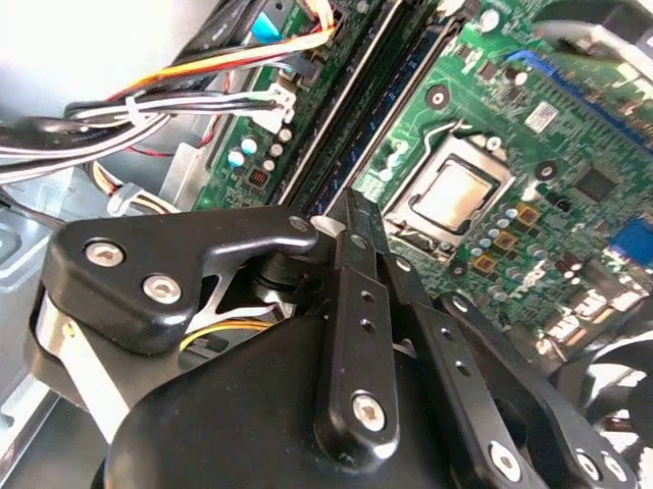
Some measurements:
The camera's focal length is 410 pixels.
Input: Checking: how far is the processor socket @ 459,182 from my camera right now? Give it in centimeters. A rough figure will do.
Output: The depth is 21 centimeters.
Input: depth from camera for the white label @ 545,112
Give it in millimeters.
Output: 202 millimeters, roughly.
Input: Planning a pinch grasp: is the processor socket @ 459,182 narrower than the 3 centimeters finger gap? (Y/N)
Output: N.
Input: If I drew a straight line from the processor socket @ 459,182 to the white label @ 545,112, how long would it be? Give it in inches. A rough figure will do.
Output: approx 2 inches
